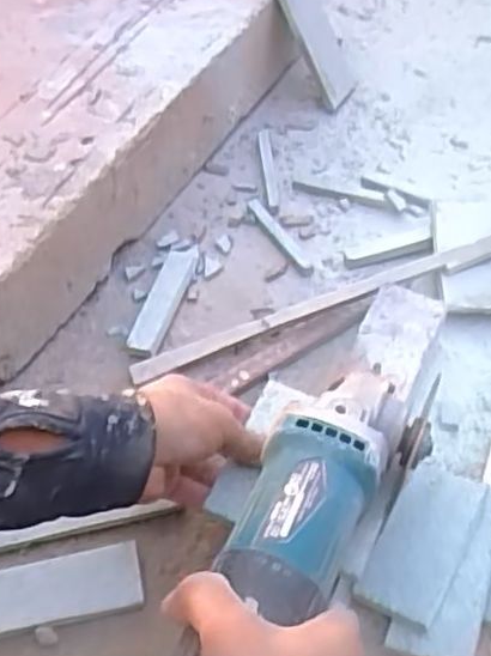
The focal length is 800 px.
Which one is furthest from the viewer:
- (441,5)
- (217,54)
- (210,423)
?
(441,5)

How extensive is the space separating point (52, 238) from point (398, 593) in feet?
1.078

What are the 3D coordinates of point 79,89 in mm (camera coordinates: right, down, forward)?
(-136, -196, 648)

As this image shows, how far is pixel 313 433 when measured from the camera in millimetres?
428

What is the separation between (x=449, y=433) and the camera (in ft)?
1.841

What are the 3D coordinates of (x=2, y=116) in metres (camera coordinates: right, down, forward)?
(-0.195, -0.170, 0.635)

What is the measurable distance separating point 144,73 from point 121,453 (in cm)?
37.0

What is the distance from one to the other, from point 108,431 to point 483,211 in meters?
0.390

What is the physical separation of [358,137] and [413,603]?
0.450 metres

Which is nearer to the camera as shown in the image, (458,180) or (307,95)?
(458,180)

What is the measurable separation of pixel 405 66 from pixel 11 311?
500 millimetres

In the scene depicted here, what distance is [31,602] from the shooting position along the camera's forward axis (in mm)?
490

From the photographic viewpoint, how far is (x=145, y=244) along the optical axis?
0.678 meters

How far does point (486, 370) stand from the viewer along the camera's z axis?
0.600m

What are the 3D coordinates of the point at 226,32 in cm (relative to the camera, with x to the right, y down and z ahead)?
(-1.6, -26.0, 69.5)

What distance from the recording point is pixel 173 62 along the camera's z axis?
668 millimetres

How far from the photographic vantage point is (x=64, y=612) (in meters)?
0.488

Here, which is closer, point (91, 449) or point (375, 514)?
point (91, 449)

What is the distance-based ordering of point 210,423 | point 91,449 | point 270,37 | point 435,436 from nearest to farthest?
point 91,449 < point 210,423 < point 435,436 < point 270,37

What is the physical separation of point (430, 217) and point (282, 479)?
0.327m

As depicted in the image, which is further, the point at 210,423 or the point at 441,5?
the point at 441,5

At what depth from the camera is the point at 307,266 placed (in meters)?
0.658

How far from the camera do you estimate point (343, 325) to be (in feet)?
2.025
